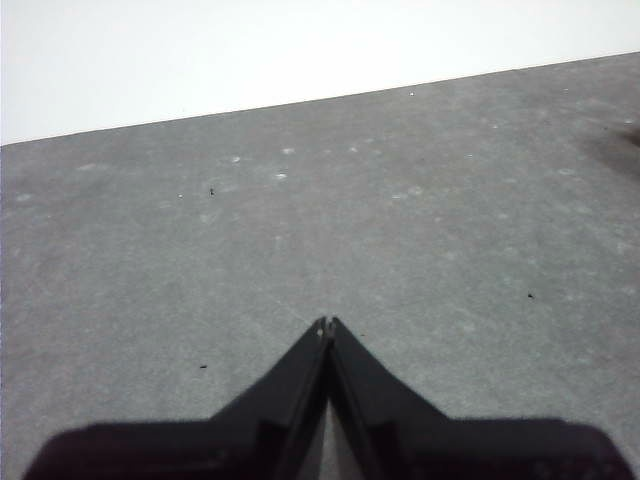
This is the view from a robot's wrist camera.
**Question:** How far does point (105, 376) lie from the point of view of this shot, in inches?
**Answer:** Approx. 11 inches.

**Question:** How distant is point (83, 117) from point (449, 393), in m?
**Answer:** Approx. 0.67 metres.

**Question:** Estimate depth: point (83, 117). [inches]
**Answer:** Approx. 27 inches.

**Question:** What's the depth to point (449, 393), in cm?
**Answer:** Approx. 25 centimetres.

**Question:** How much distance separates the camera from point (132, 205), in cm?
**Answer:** Approx. 47 centimetres.

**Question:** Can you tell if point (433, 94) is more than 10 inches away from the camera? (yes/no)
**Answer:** Yes.

